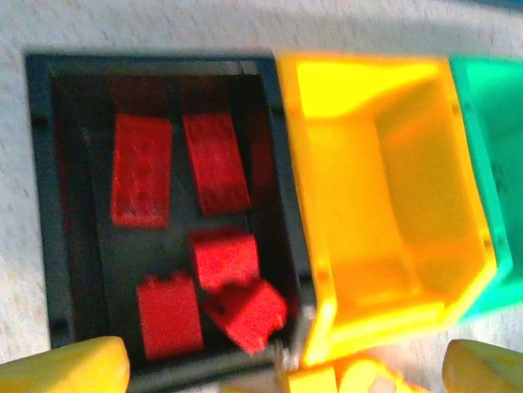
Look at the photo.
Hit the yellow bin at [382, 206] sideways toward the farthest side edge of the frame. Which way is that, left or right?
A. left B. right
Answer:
A
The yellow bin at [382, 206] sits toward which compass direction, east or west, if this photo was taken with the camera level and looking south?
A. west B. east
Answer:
A
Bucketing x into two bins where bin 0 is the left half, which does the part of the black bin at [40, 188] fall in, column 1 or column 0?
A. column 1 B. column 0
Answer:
B
